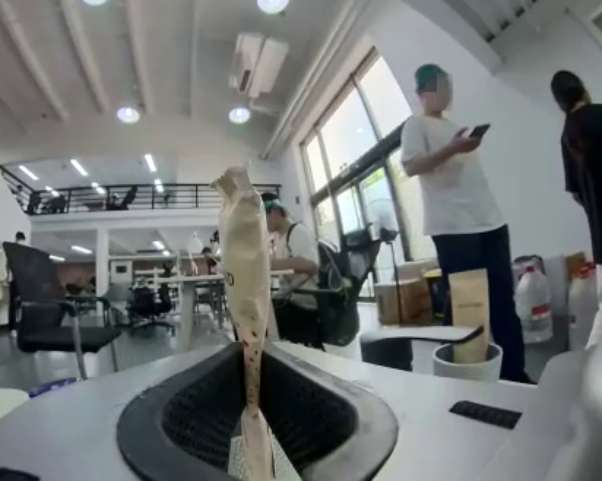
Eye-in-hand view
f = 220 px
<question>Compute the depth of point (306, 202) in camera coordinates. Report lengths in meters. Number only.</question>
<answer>5.28</answer>
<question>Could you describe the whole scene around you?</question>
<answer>You are in a bright, high-ceilinged office with white walls, tall windows and an upper level behind a dark railing. A pale, crinkled package stands upright in front of you over a dark basket-like object on a light tabletop. One person stands looking at a phone, another stands at the right edge in dark clothing, and someone is seated further back.</answer>
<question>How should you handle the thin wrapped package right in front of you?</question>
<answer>Grip gently, without crushing or tearing it.</answer>
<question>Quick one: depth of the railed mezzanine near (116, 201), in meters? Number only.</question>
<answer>4.28</answer>
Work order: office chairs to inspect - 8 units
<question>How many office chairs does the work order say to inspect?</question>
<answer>The work order says to inspect 8 office chairs.</answer>
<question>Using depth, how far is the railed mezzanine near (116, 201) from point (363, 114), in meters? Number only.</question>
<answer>5.95</answer>
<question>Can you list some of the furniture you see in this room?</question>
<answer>Office chairs and tables.</answer>
